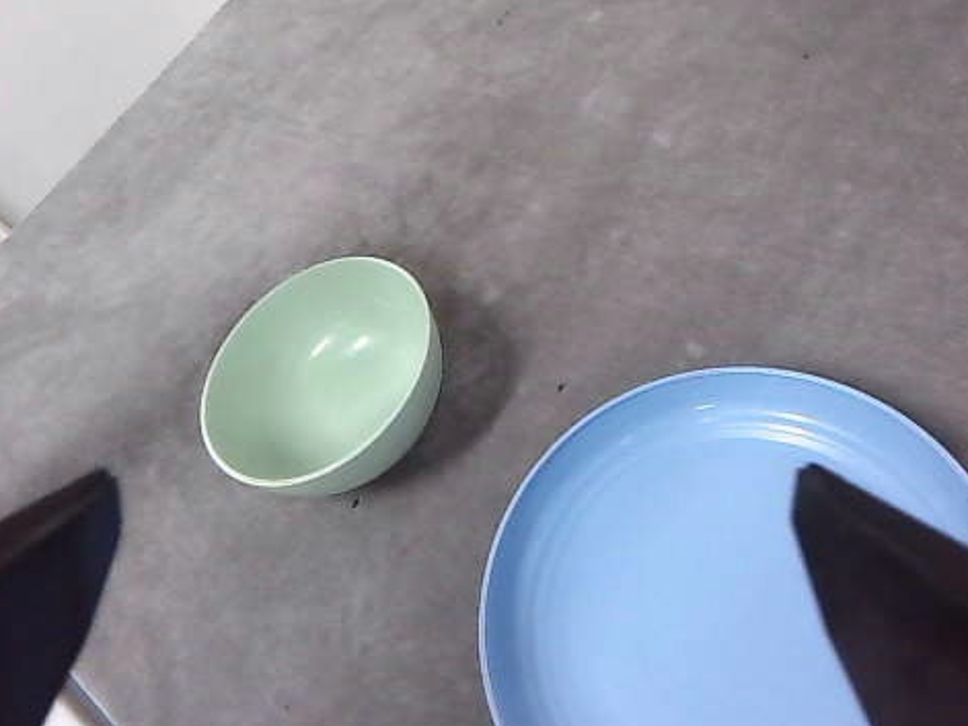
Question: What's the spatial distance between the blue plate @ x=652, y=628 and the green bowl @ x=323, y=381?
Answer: 23.9 cm

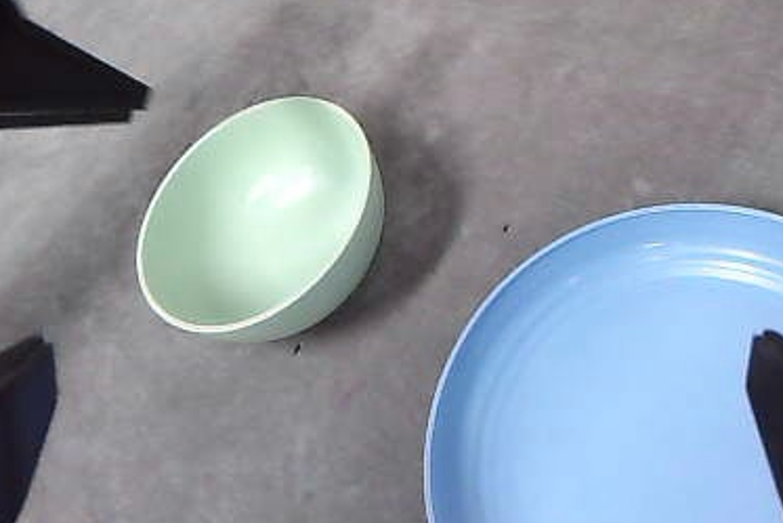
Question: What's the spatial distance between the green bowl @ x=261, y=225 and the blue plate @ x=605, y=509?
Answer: 24.8 cm

